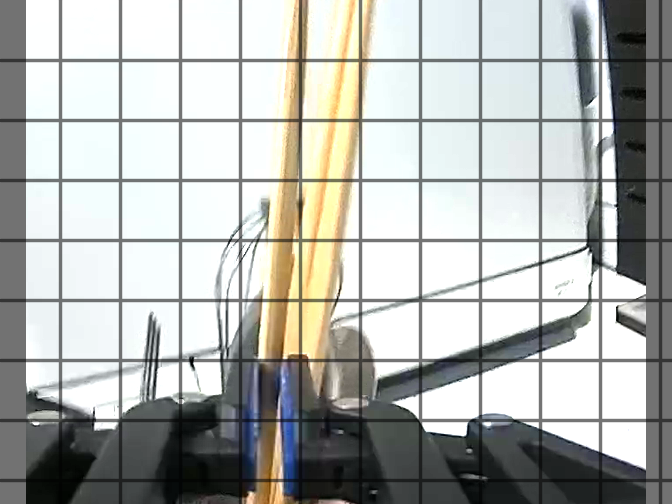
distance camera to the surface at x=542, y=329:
46 centimetres
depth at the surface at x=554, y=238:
44 centimetres
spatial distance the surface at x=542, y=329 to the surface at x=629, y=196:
14 centimetres
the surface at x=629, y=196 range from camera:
35 centimetres
